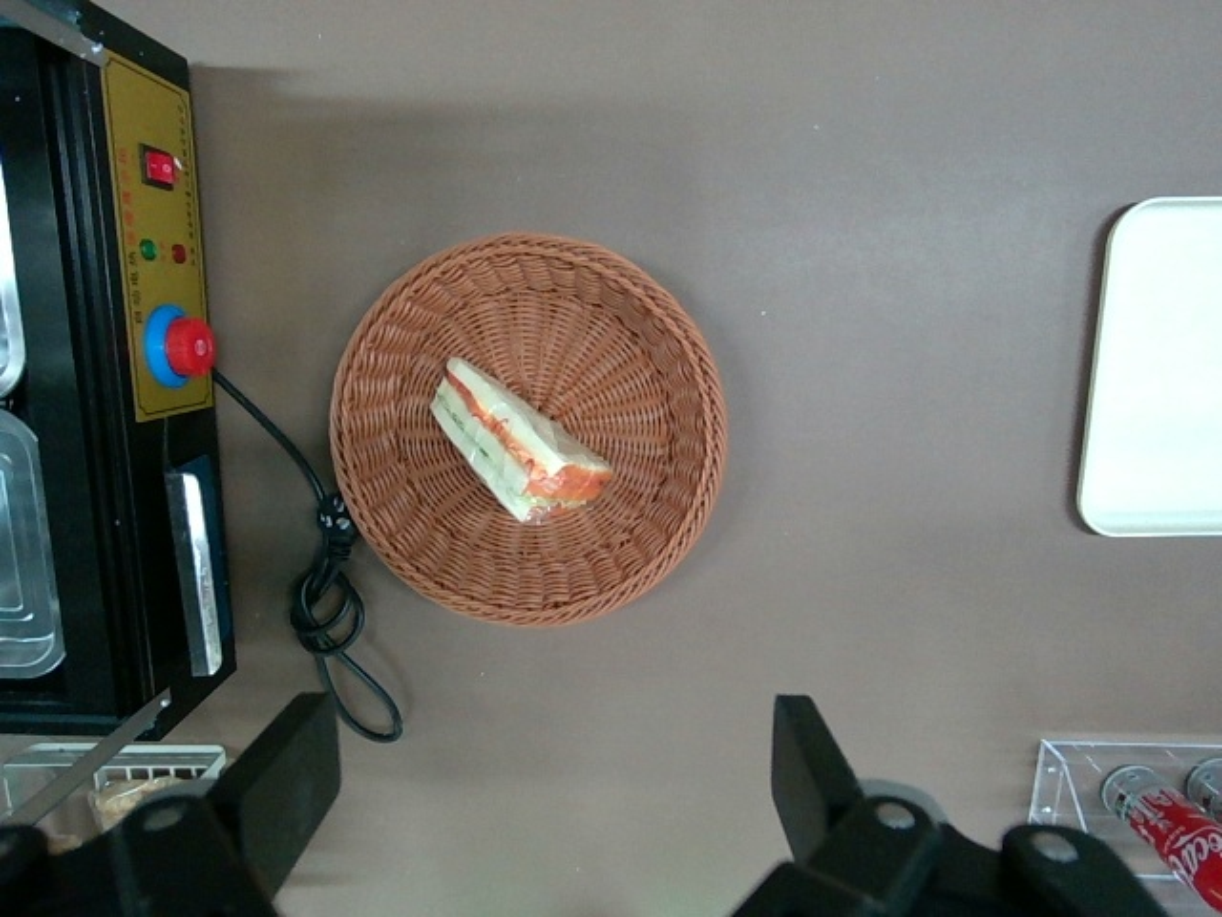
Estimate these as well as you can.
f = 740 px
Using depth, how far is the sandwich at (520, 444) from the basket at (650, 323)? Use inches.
approximately 5.3 inches
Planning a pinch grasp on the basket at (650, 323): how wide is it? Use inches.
approximately 11.5 inches
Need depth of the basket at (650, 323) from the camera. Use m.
approximately 0.543 meters
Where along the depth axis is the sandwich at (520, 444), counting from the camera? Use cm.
approximately 49.3 centimeters
